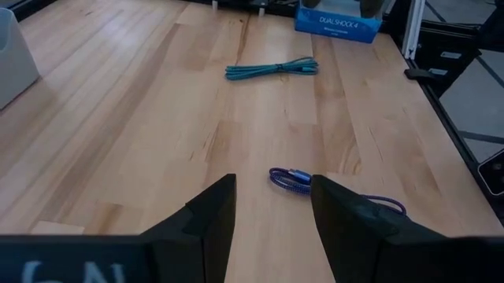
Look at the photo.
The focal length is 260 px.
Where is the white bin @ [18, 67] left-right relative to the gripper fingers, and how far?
I'd say 31.1 centimeters left.
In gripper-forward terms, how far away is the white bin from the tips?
23.9 centimeters along the approach axis.
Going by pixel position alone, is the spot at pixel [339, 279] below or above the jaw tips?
In the 2D image, the spot at pixel [339, 279] is below the jaw tips.
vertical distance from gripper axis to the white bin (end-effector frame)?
You need 3.8 centimeters up.
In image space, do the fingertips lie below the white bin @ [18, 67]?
Yes.
